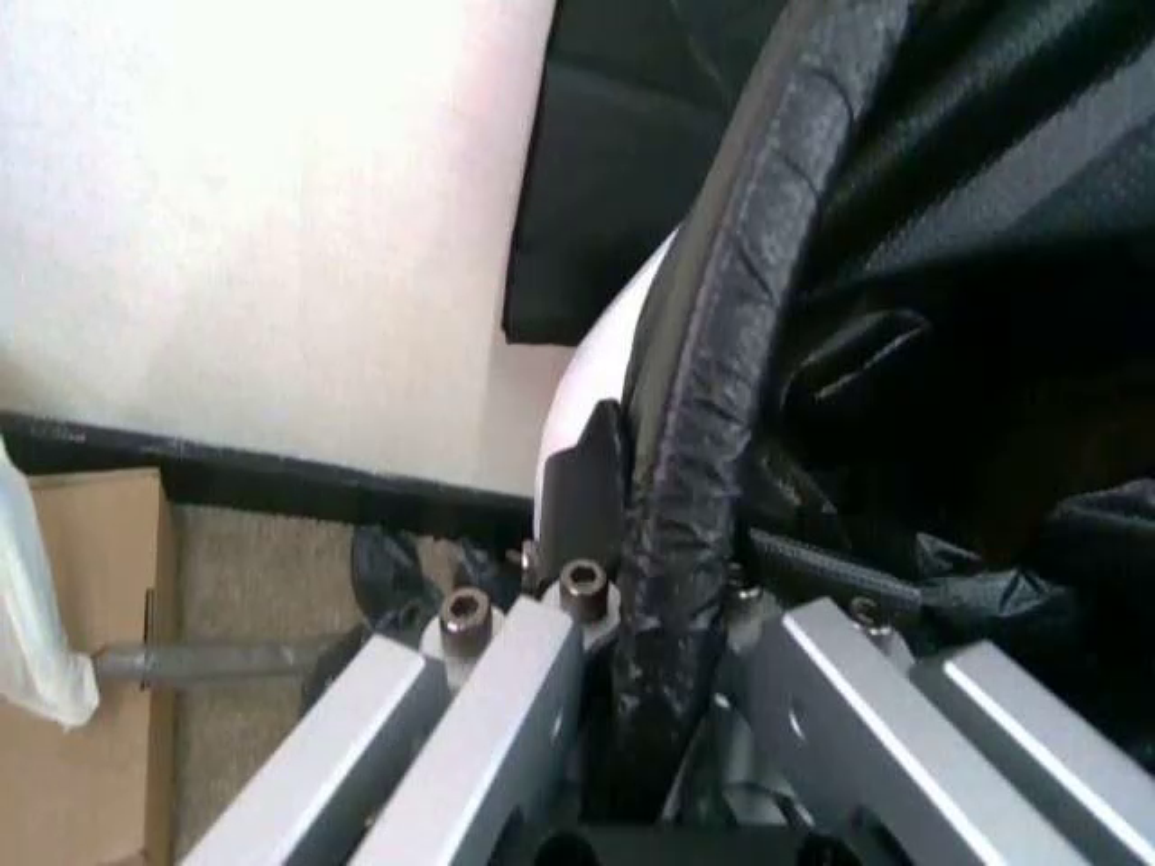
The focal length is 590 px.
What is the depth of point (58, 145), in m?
0.282
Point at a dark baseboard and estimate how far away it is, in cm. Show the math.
Position in the image: (203, 473)
Edge pixels: (258, 512), (268, 455)
Size in the image = sqrt((268 - 258)^2 + (512 - 455)^2) = 58 px
Physical size: about 4.5 cm
Depth = focal length * physical size / size in the image = 590 * 4.5 / 58 = 45.8 cm
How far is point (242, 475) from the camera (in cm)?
44.0
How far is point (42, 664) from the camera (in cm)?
29.2
